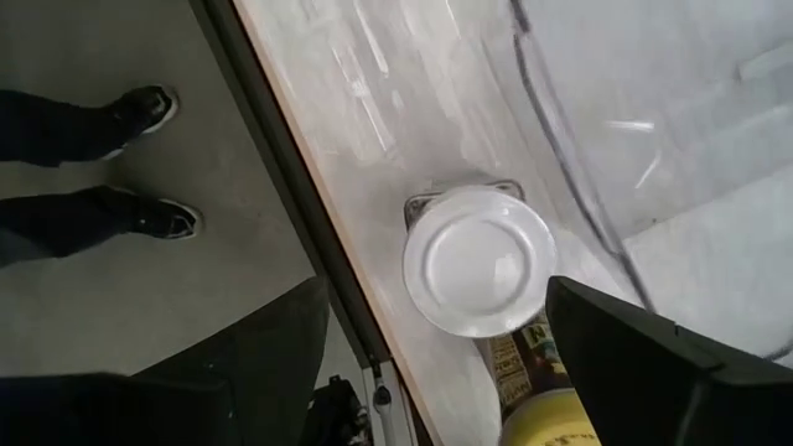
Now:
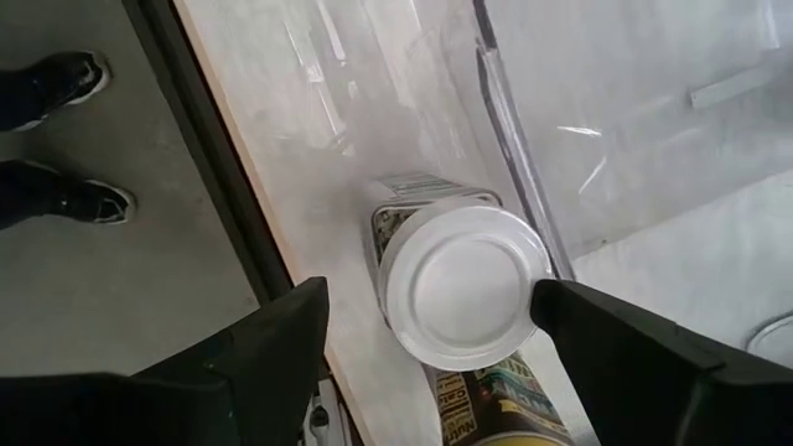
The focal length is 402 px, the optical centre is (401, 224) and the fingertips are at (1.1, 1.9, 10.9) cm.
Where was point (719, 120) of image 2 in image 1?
[773, 91]
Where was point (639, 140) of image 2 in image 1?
[690, 130]
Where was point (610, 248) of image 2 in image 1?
[661, 227]
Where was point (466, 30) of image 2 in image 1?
[505, 31]
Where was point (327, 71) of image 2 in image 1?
[372, 84]
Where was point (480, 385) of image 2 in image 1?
[533, 353]
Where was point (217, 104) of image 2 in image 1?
[285, 117]
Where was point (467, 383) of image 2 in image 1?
[521, 352]
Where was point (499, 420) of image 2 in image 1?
[552, 380]
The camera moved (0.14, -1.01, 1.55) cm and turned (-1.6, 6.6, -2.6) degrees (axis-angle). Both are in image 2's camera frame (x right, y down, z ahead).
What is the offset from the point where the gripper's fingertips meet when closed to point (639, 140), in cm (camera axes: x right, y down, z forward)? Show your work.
Same point in image 1: (690, 130)
Lens distortion: small
Corrected for the turn = (690, 130) rotated by (1.6, -6.6, 2.6) degrees = (630, 137)
Disparity in x = 630 − 639 = -9 px, too small to triangulate
Estimated depth ≈ 21.8 cm
Right of the camera ≈ 13.1 cm
Down from the camera ≈ -4.6 cm
Offset = (right, down, depth) − fingertips = (13.1, -4.6, 21.8) − (1.1, 1.9, 10.9) = (12.0, -6.5, 10.9) cm
Would closing now pinch that exact spot? no
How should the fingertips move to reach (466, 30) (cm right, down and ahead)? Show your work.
Same point in image 1: (505, 31)
Lens distortion: small
Corrected for the turn = (505, 31) rotated by (1.6, -6.6, 2.6) degrees = (467, 26)
Disparity in y = 26 − 30 = -4 px, too small to triangulate
Estimated depth ≈ 20.1 cm
Right of the camera = (x − centre x) × depth ÷ focal length = (466 − 401) × 20.1 ÷ 402 = 3.2 cm
Down from the camera = (y − centre y) × depth ÷ focal length = (30 − 224) × 20.1 ÷ 402 = -9.7 cm
Offset = (right, down, depth) − fingertips = (3.2, -9.7, 20.1) − (1.1, 1.9, 10.9) = (2.1, -11.6, 9.2) cm
Would closing now pinch that exact spot? no
